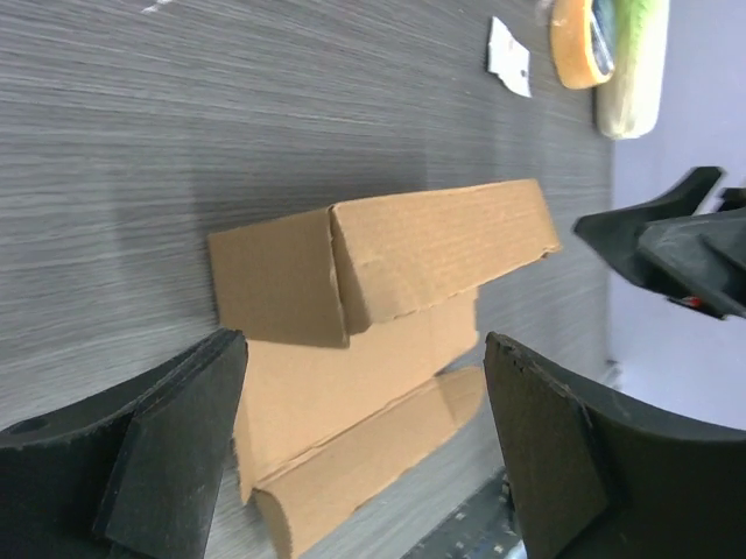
- Does hugging the left side of the frame give more or less clearance from the white paper tag seen at [508, 57] than hugging the right side? Return JSON.
- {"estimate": "more"}
- The white paper tag seen at [508, 57] should sit in the middle of the final image. Trimming is not allowed, only adding canvas: which side, left or right? Return JSON.
- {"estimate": "right"}
